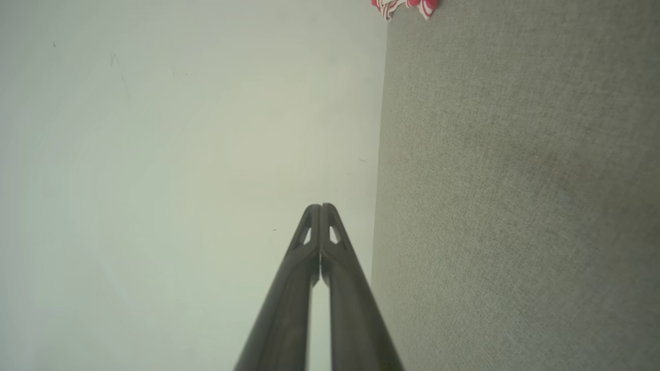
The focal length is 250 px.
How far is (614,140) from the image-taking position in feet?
0.350
